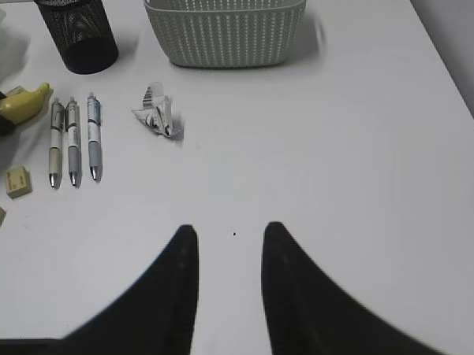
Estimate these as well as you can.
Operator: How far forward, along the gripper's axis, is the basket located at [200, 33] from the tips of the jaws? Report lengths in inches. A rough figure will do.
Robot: 16 inches
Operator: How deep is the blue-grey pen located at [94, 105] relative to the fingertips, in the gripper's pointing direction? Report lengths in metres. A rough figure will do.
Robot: 0.38 metres
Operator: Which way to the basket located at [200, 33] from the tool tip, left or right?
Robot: Left
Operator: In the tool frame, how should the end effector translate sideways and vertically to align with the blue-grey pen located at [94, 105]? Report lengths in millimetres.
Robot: 164 millimetres left, then 50 millimetres down
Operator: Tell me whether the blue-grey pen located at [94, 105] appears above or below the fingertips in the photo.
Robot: Above
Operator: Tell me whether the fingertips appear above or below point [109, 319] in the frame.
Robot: Above
